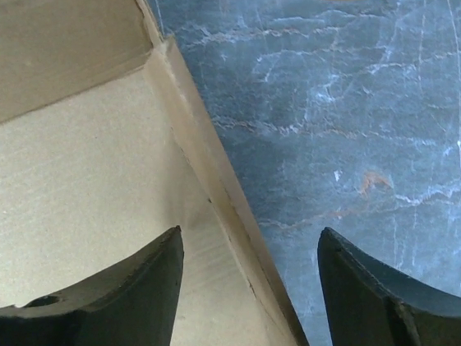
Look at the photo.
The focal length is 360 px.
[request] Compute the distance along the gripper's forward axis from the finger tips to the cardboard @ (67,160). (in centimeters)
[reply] 1.8 cm
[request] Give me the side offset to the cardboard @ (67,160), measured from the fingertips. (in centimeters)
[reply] Left: 7.3 cm
